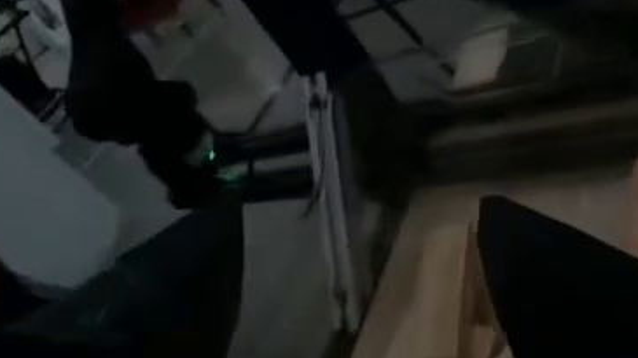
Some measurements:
How far does the hand have to reach forward to get level with the small pale wooden block at (x=444, y=283)? Answer in centimeters. Tell me briefly.
13.4 centimetres or so.
The small pale wooden block at (x=444, y=283) — left of the gripper or not? Answer yes or no.
No
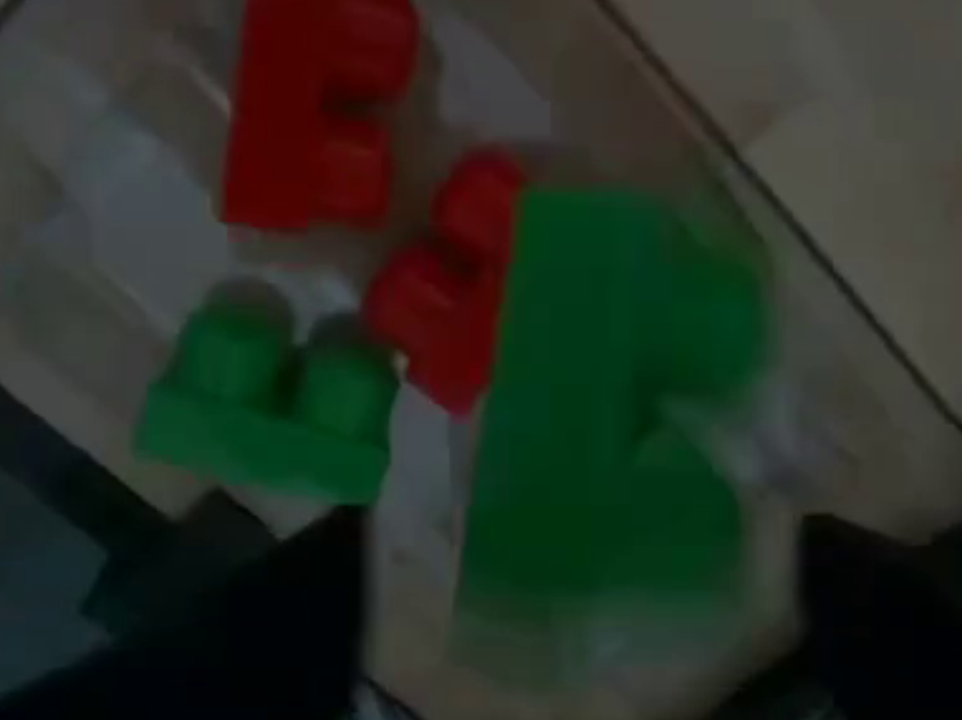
How far does the hand have to reach forward to get level with the green block at (x=266, y=415)? Answer in centimeters. Tell me briefly.
9.0 centimetres or so.
The green block at (x=266, y=415) — left of the gripper or not? Answer yes or no.
Yes
